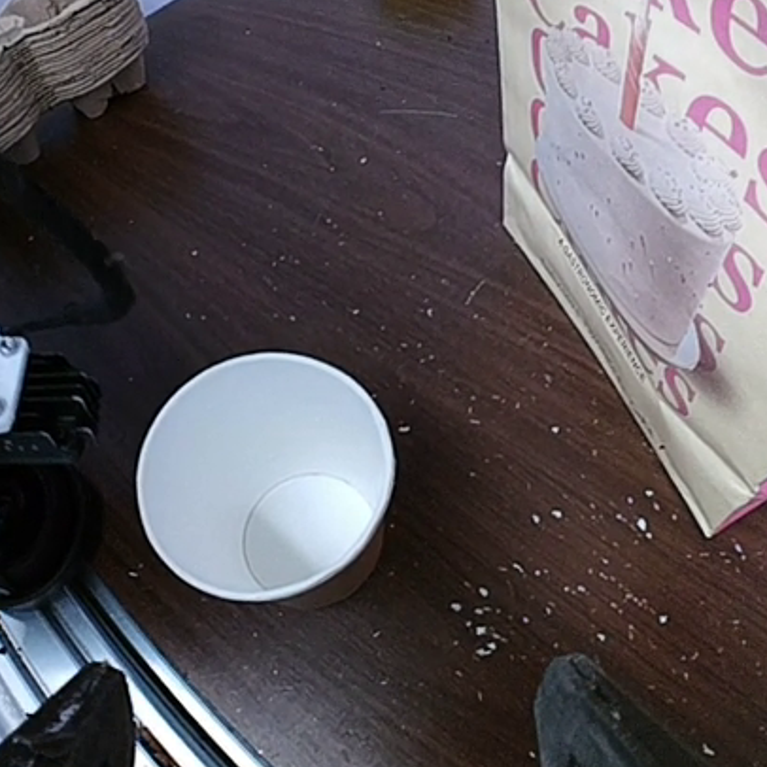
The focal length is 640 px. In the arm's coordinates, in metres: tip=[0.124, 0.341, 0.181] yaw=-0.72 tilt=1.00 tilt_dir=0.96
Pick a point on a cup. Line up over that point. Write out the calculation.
Cup: pixel (267, 460)
Spot straight below the gripper: (406, 716)
Gap right in the image ≈ -0.052 m
Gap up in the image ≈ 0.110 m
Image right, in the arm's axes = (cos(yaw), sin(yaw)) = (cos(-0.72), sin(-0.72)) = (0.752, -0.659)
Image up, in the arm's axes = (-sin(yaw), cos(yaw)) = (0.659, 0.752)
Move = gap right * image right + gap up * image up = -0.052 * (0.752, -0.659) + 0.110 * (0.659, 0.752) = (0.033, 0.117) m
New position = tip + move = (0.124, 0.341) + (0.033, 0.117) = (0.157, 0.458) m
Length of the move = sqrt(0.033^2 + 0.117^2) = 0.122 m
Lined up before moving (within 0.02 m)? 0.122 >= 0.02, so no
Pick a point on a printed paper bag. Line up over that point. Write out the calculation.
Printed paper bag: pixel (713, 72)
Spot straight below the gripper: (406, 716)
Gap right in the image ≈ 0.106 m
Gap up in the image ≈ 0.128 m
Image right, in the arm's axes = (cos(yaw), sin(yaw)) = (cos(-0.72), sin(-0.72)) = (0.752, -0.659)
Image up, in the arm's axes = (-sin(yaw), cos(yaw)) = (0.659, 0.752)
Move = gap right * image right + gap up * image up = 0.106 * (0.752, -0.659) + 0.128 * (0.659, 0.752) = (0.164, 0.026) m
New position = tip + move = (0.124, 0.341) + (0.164, 0.026) = (0.288, 0.367) m
Length of the move = sqrt(0.164^2 + 0.026^2) = 0.166 m
Lined up before moving (within 0.02 m)? 0.166 >= 0.02, so no
